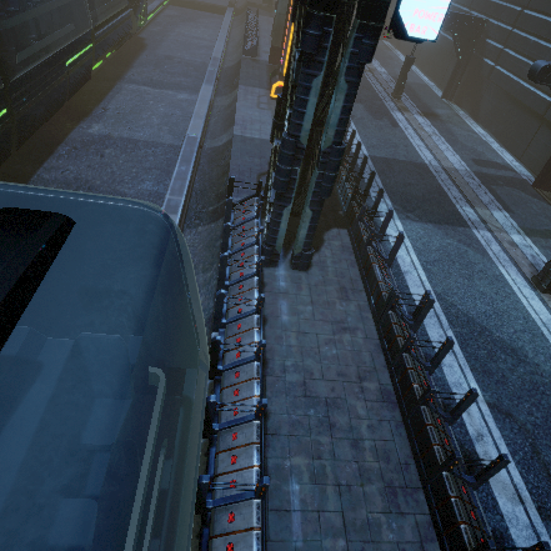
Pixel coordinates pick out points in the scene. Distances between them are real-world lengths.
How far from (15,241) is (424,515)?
24.3 ft

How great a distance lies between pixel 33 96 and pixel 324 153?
1102 centimetres

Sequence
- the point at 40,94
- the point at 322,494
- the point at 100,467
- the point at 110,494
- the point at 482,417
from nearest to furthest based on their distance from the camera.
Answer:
1. the point at 100,467
2. the point at 110,494
3. the point at 322,494
4. the point at 482,417
5. the point at 40,94

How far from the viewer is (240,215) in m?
11.8

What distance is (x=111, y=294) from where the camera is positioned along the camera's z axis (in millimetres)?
4617

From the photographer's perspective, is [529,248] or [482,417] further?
[529,248]

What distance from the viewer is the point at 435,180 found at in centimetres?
1707

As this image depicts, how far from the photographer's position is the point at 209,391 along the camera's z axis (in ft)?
25.8

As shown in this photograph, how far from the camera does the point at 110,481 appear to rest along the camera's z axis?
188 inches

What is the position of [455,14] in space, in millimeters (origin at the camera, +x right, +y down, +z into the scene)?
(10877, -15832, 23757)

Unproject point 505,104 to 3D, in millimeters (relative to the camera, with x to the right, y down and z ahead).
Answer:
(12849, -9608, 22134)

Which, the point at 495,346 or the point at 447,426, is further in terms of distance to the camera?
the point at 495,346

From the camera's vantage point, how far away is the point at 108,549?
15.1ft

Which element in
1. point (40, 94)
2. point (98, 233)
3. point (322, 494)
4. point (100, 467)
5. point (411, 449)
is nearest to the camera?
point (100, 467)

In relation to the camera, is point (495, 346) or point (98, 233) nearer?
point (98, 233)

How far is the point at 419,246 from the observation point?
13.0m

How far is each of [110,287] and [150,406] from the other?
2252mm

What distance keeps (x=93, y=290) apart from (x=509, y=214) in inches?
642

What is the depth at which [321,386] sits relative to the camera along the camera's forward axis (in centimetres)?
844

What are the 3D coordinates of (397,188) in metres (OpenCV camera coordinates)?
(4.89, -3.53, 15.92)

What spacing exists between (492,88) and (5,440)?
91.6ft

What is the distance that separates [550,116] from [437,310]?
46.8 feet

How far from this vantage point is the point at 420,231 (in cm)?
1374
